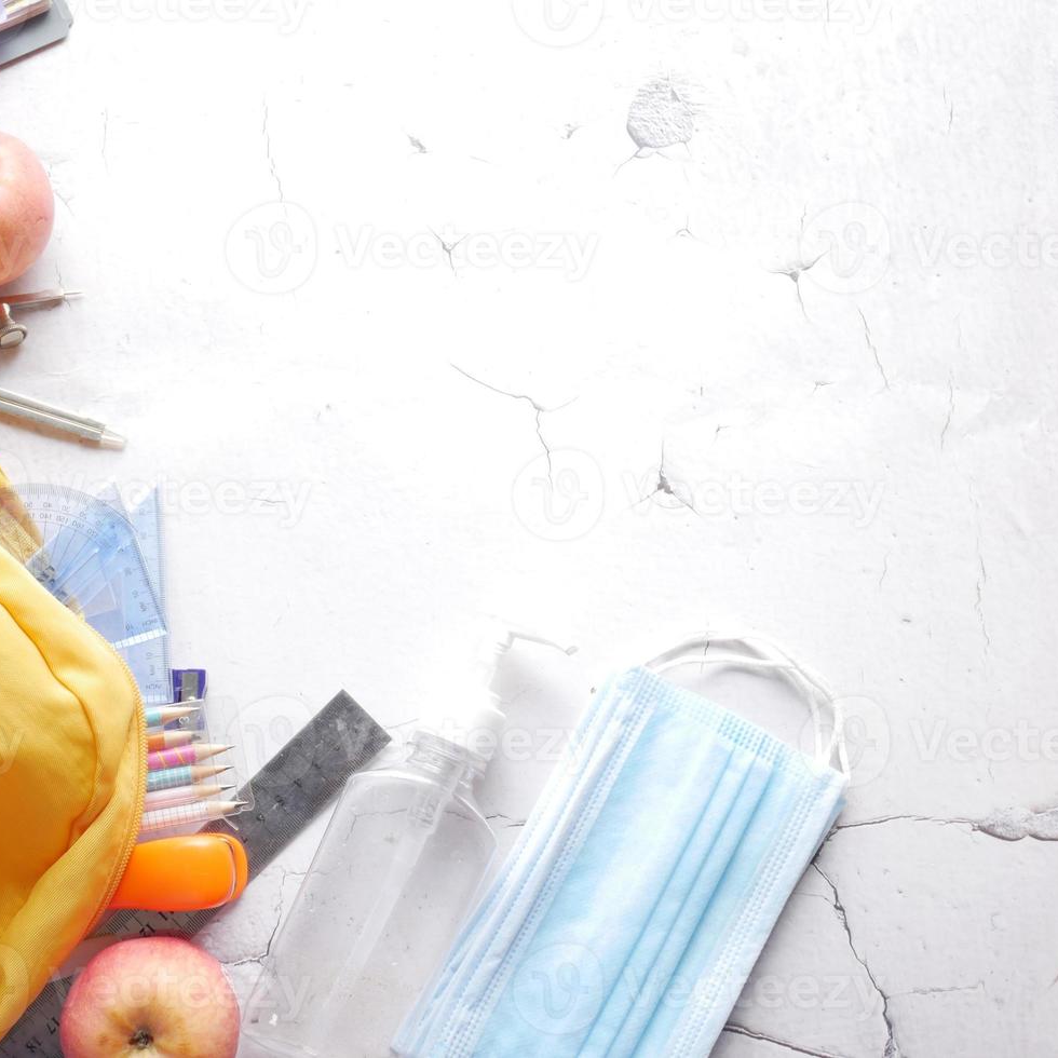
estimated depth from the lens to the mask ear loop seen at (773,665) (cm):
70.8
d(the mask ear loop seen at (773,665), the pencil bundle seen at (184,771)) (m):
0.256
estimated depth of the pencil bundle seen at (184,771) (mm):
686
